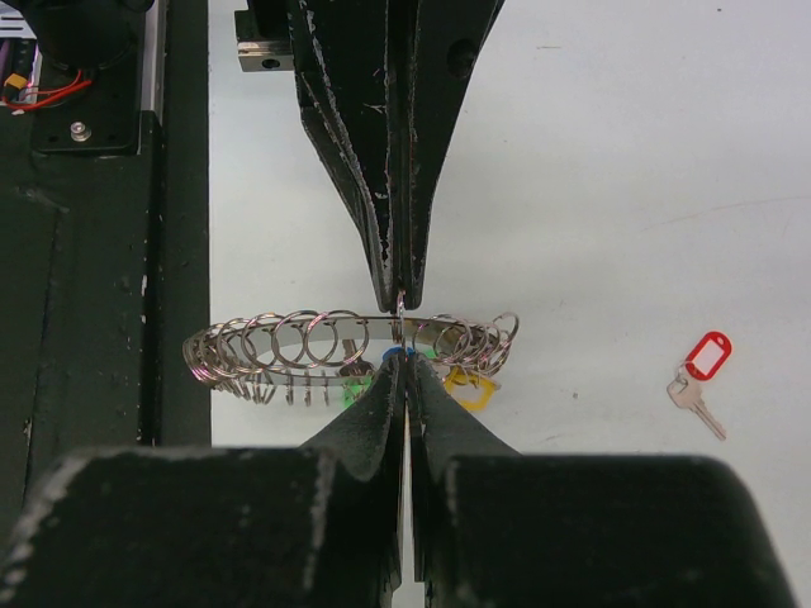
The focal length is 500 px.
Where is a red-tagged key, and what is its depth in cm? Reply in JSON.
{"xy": [714, 348], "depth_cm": 37.4}
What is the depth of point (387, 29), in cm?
11.5
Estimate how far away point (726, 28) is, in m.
0.506
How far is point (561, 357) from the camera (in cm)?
35.9
